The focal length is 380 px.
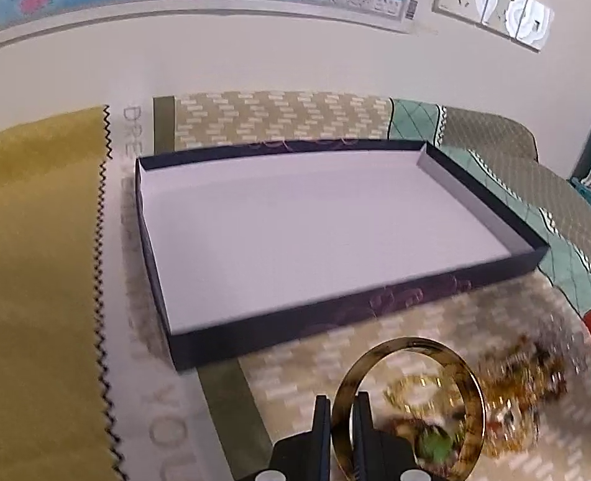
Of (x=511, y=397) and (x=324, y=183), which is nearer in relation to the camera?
(x=511, y=397)

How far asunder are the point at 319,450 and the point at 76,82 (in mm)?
408

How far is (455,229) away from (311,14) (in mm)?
289

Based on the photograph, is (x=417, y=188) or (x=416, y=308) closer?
(x=416, y=308)

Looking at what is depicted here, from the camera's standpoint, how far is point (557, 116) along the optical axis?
631 mm

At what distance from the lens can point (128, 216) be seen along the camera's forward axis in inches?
10.88

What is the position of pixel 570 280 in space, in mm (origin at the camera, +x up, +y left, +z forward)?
(-27, -256, 290)

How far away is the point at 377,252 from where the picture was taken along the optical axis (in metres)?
0.275

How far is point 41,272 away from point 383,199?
28.3 cm

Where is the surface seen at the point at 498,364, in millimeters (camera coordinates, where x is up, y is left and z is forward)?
(-73, -126, 202)

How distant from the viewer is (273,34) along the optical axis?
386 mm

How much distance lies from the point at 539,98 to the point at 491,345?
0.601 metres

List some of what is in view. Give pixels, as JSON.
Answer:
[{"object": "brown tortoiseshell bangle", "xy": [452, 381]}]

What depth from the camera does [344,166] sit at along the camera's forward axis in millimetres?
370

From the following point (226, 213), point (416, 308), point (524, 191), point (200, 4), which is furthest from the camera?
point (524, 191)

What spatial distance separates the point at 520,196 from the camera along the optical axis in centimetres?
41.1

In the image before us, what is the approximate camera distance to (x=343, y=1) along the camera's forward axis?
0.383 metres

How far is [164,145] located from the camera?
38.6 centimetres
